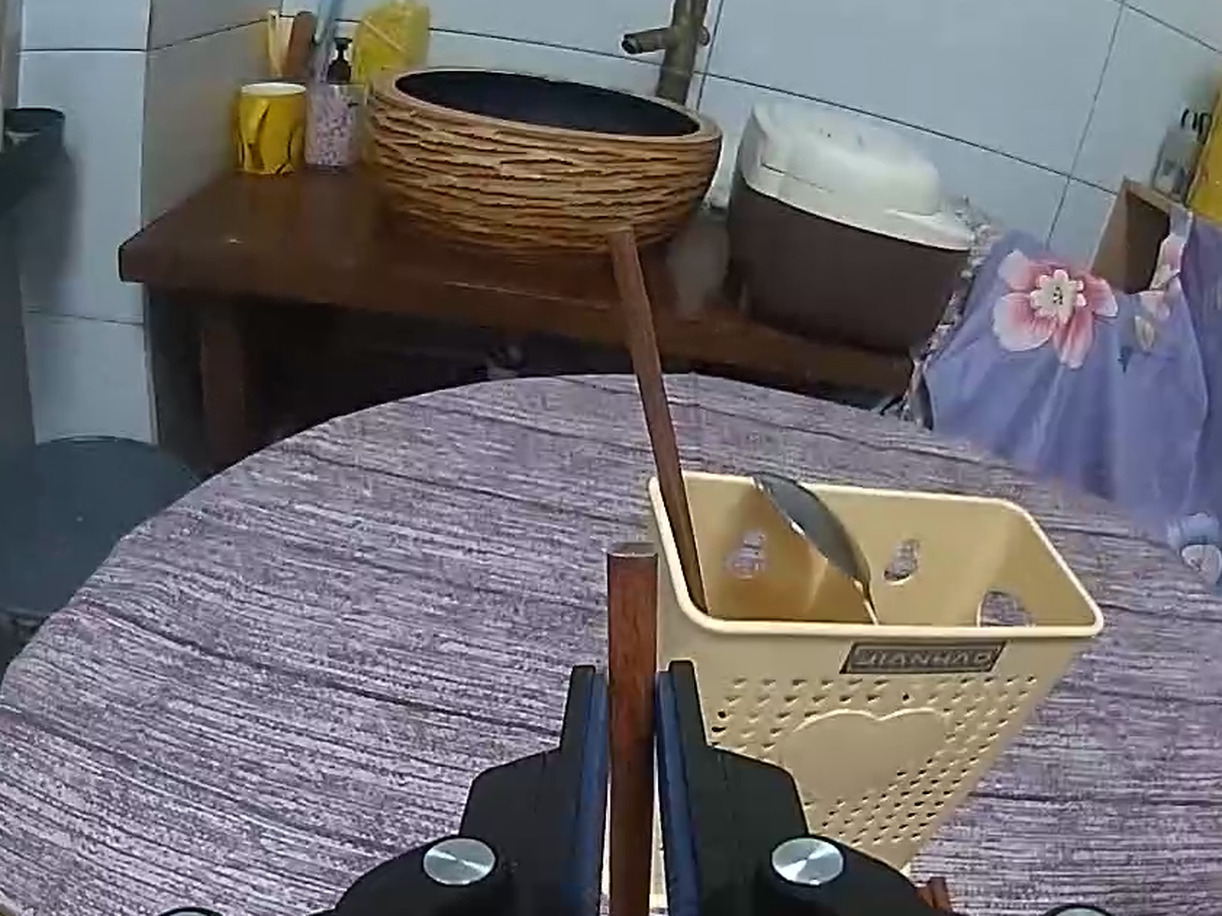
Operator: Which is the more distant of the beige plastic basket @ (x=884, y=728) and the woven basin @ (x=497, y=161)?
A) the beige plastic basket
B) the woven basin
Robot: B
